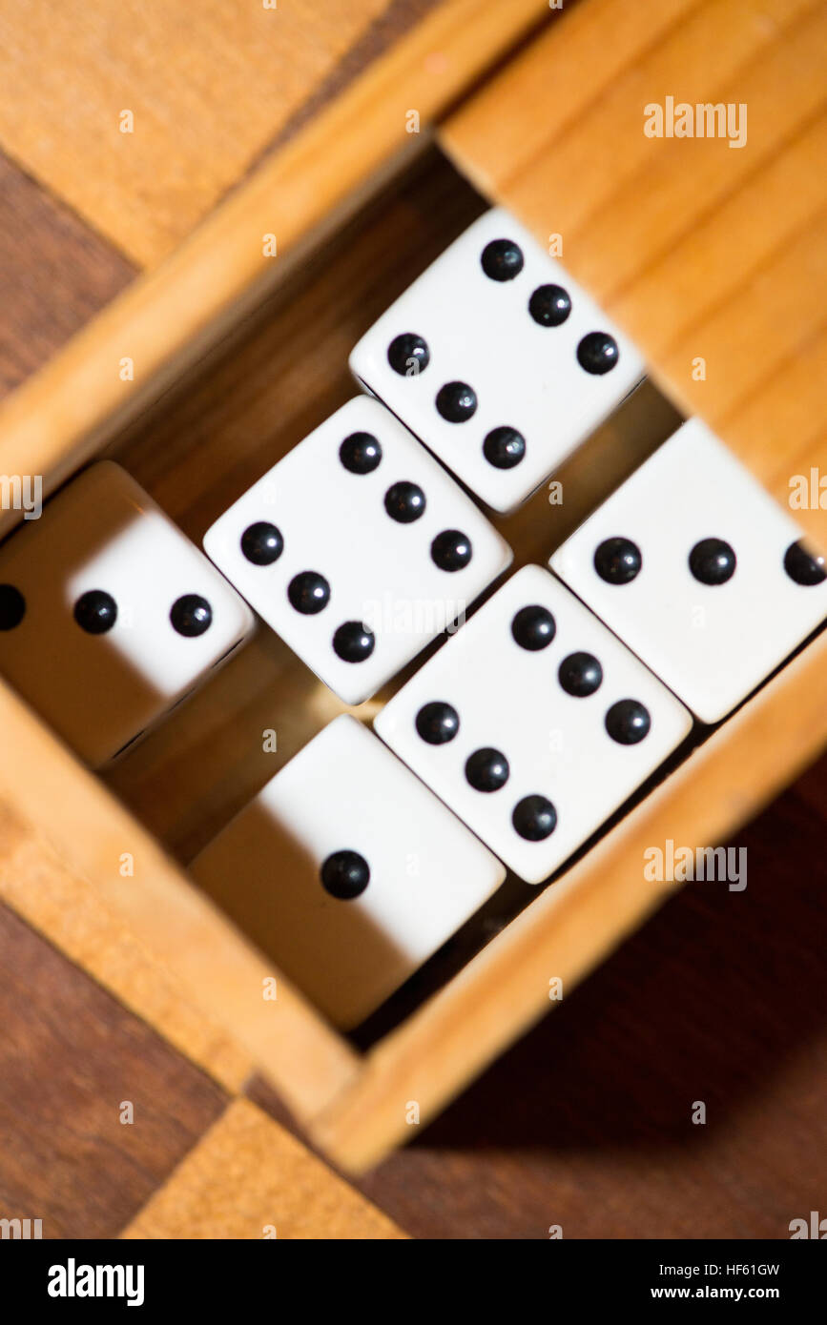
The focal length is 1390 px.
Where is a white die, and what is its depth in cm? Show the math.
Position in the image: (533, 723)
Edge pixels: (523, 569), (541, 879)
Apparent size = sqrt((541 - 523)^2 + (879 - 569)^2) = 311 px
Real size ≈ 2.1 cm
Depth = focal length * real size / apparent size = 1390 * 2.1 / 311 = 9.4 cm
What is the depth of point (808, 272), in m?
0.082
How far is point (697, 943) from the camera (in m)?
0.105
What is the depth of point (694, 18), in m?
0.083
